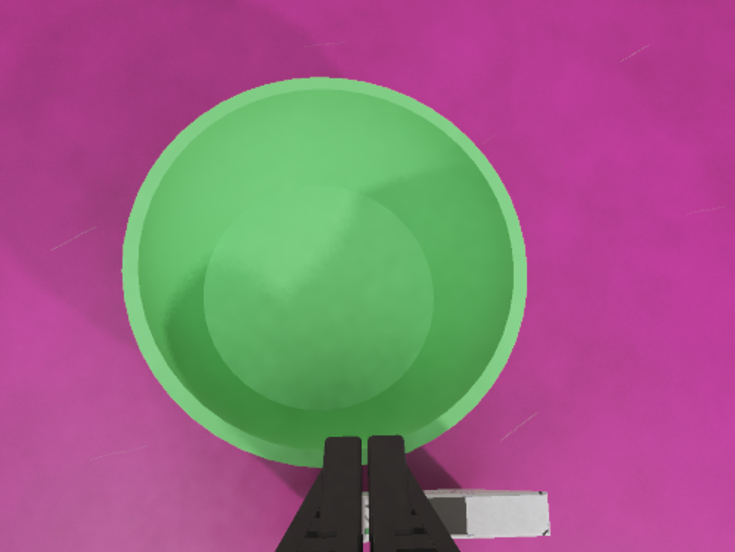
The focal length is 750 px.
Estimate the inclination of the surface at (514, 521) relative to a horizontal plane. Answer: 0°
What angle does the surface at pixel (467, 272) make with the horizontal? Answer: 68°
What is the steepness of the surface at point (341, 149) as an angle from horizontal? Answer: 68°
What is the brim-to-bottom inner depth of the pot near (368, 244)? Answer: 0.050 m
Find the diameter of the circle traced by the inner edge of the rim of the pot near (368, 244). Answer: 0.120 m
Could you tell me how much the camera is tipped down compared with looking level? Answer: 73°
